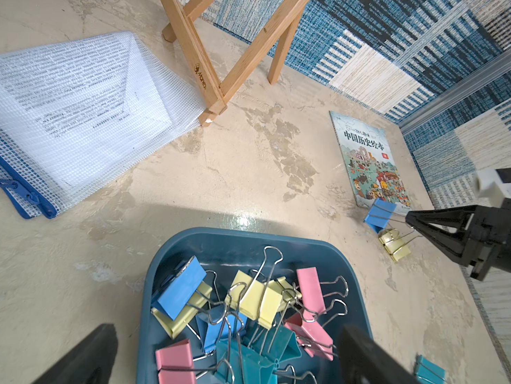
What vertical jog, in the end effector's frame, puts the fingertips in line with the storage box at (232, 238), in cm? 3.9 centimetres down.
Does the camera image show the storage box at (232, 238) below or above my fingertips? Above.
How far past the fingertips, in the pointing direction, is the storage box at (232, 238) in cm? 11.9 centimetres.
